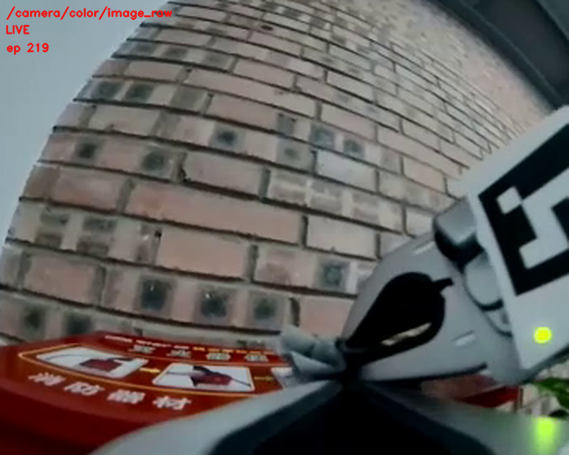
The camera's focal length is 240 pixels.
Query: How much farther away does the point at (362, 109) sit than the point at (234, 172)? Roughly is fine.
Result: by 12 centimeters
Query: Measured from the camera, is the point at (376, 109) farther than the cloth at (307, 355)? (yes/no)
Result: Yes.
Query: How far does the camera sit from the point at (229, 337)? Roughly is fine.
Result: It's about 28 centimeters away.
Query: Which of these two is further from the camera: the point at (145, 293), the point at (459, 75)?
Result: The point at (459, 75), I'd say.
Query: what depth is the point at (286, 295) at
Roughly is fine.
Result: Looks like 31 centimeters.
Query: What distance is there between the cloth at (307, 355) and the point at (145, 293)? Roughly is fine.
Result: The distance is about 22 centimeters.
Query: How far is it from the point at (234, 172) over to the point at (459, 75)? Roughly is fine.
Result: roughly 94 centimeters
